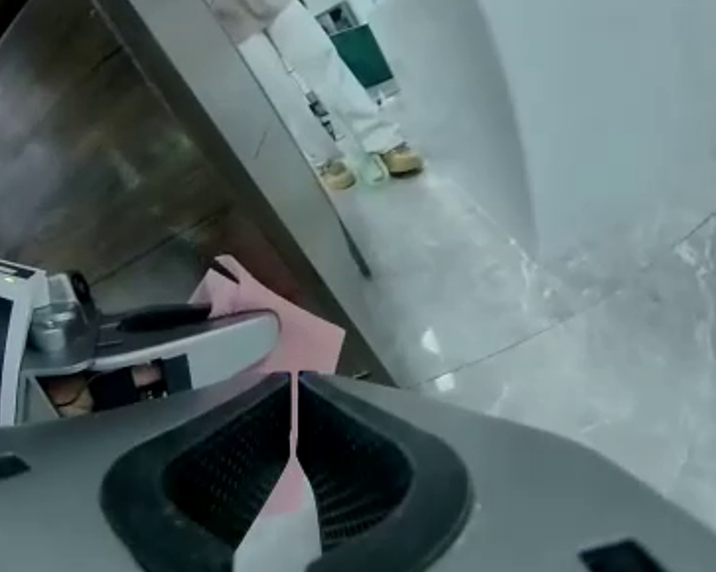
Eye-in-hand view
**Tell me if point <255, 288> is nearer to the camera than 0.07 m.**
no

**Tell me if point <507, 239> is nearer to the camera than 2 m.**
yes

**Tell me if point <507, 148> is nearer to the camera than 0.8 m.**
yes

